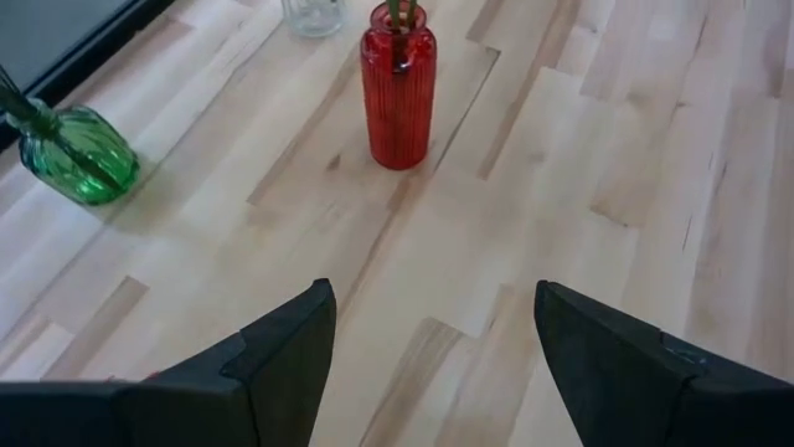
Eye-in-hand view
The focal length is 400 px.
Question: Can I get the width of the red vase at pixel (398, 51)? (Unit: meters)
Answer: ~0.049 m

